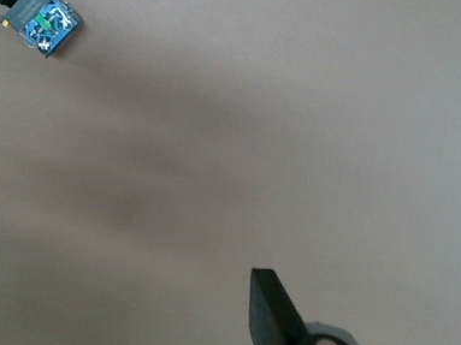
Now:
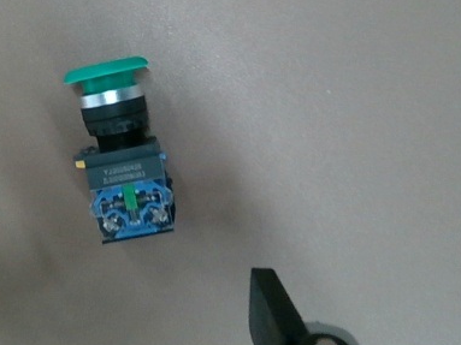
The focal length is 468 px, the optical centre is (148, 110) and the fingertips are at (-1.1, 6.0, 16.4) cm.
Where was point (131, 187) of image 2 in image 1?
[40, 15]
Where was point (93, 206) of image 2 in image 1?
[27, 41]
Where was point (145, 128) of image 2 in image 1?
out of view
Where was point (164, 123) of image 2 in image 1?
out of view
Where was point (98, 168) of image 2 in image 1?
[14, 17]
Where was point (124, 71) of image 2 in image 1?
out of view
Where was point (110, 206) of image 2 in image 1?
[36, 34]
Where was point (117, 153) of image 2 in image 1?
[18, 1]
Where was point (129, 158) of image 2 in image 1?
out of view
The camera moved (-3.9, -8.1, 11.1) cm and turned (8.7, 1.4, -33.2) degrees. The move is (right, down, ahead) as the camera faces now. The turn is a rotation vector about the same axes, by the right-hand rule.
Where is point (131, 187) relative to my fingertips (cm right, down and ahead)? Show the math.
Same point in image 1: (40, 15)
Lens distortion: small
With the camera's turn undone = (40, 15) rotated by (-8.7, -1.4, 33.2) degrees = (80, 38)
Disparity in y = 38 - 187 = -149 px
Pixels from centre = 38 - 110 = -72 px
Depth = (focal length * move down - pixels from centre * move ahead) / disparity = (468 * (-8.1) - (-72) * 11.1) / (-149) = (-3790.8 - (-799.2)) / (-149) = -2991.6 / (-149) = 20.1 cm
Right of the camera = (x - centre x) * depth / focal length = (131 - 148) * 20.1 / 468 = -0.7 cm
Down from the camera = (y - centre y) * depth / focal length = (187 - 110) * 20.1 / 468 = 3.3 cm
Offset = (right, down, depth) - fingertips = (-0.7, 3.3, 20.1) - (-1.1, 6.0, 16.4) = (0.4, -2.7, 3.7) cm
Between the fingers? no
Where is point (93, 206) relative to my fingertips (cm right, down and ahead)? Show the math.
Same point in image 1: (27, 41)
Lens distortion: small
With the camera's turn undone = (27, 41) rotated by (-8.7, -1.4, 33.2) degrees = (55, 51)
Disparity in y = 51 - 206 = -155 px
Pixels from centre = 51 - 110 = -59 px
Depth = (focal length * move down - pixels from centre * move ahead) / disparity = (468 * (-8.1) - (-59) * 11.1) / (-155) = (-3790.8 - (-654.9)) / (-155) = -3135.9 / (-155) = 20.2 cm
Right of the camera = (x - centre x) * depth / focal length = (93 - 148) * 20.2 / 468 = -2.4 cm
Down from the camera = (y - centre y) * depth / focal length = (206 - 110) * 20.2 / 468 = 4.1 cm
Offset = (right, down, depth) - fingertips = (-2.4, 4.1, 20.2) - (-1.1, 6.0, 16.4) = (-1.3, -1.9, 3.8) cm
Between the fingers? no
